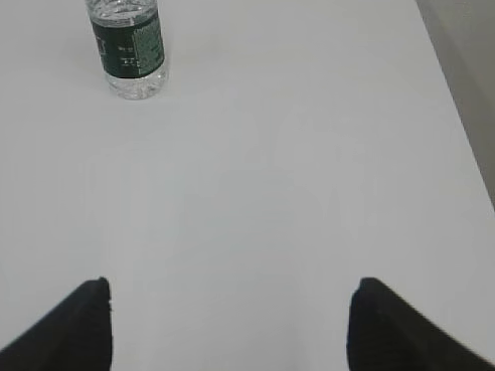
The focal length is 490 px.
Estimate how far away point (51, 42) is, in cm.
52.2
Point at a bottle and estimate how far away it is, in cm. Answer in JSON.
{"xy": [127, 39], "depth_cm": 41.6}
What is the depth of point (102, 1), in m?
0.40
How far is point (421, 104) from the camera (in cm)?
48.4
